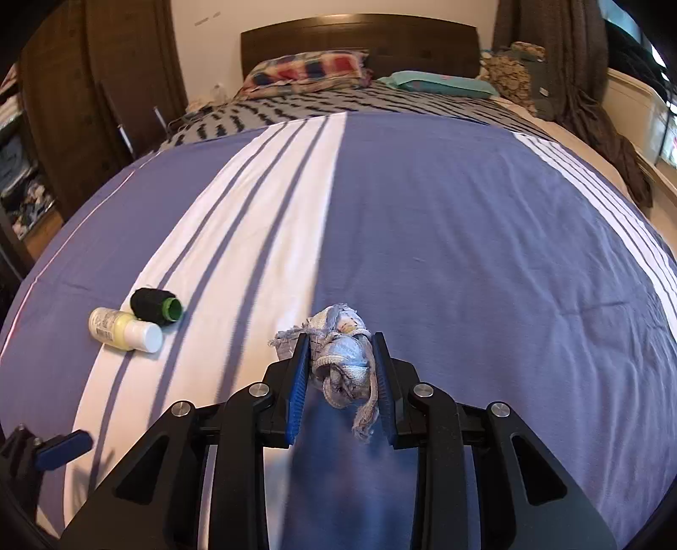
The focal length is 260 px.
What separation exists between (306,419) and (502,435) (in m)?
0.102

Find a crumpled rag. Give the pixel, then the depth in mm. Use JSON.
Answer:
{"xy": [343, 360], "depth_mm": 101}

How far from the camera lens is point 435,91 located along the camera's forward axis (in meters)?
0.929

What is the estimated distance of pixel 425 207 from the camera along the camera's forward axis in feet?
0.814

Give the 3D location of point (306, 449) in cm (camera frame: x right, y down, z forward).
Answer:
(-1.6, 8.8, 11.3)

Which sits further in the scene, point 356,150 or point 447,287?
point 356,150

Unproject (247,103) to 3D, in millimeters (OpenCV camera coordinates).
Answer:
(-445, -867, 1020)

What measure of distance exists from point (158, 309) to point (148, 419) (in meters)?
0.083

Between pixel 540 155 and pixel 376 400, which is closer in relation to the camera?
pixel 376 400

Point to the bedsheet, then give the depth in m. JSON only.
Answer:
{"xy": [466, 254], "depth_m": 0.199}

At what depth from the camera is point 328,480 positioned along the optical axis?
0.100 meters

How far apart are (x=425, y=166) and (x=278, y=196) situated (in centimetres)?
20.1

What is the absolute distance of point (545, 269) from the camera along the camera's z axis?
184 millimetres

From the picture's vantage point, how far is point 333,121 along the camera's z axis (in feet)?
1.719

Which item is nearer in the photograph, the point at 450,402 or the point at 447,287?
the point at 450,402

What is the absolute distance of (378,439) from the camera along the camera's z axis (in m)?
0.113

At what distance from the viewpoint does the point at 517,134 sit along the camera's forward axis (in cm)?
51.5

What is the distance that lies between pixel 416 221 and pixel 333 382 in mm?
177

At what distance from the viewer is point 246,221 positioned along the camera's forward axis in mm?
264
